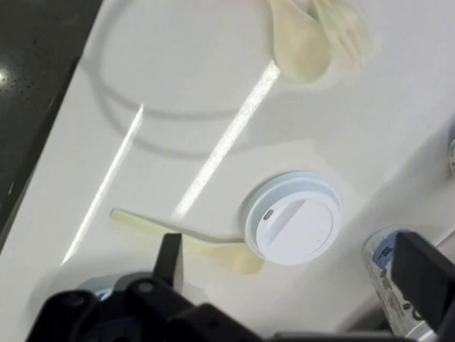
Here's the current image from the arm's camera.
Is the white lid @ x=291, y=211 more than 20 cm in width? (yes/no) no
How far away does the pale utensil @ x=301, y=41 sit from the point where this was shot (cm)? about 26.4 cm
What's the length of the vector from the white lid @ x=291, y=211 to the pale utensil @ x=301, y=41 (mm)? about 146 mm
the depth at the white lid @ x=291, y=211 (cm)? about 34.9 cm
